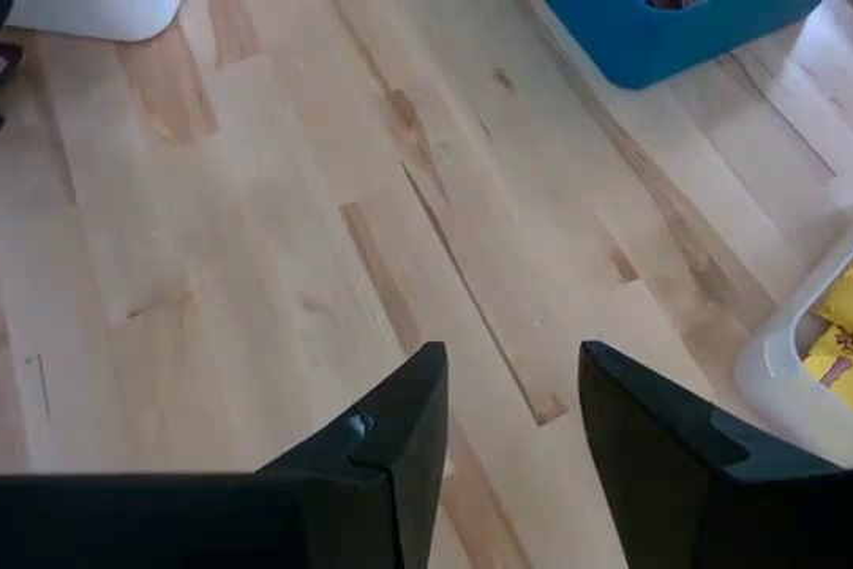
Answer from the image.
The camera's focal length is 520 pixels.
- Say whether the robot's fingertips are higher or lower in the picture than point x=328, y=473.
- higher
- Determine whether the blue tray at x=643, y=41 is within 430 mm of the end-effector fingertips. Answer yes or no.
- yes
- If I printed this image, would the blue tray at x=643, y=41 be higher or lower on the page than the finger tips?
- higher
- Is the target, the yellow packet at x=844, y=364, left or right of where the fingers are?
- right
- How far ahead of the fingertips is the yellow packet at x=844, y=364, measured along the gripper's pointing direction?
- 12.3 cm
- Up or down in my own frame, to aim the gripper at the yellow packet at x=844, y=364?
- down
